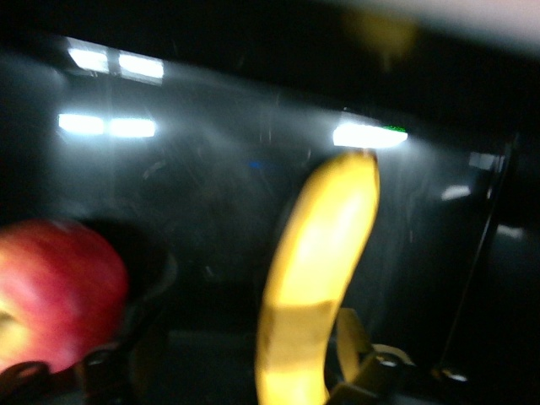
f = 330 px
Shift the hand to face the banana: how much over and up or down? 0.034 m to the right; 0.041 m up
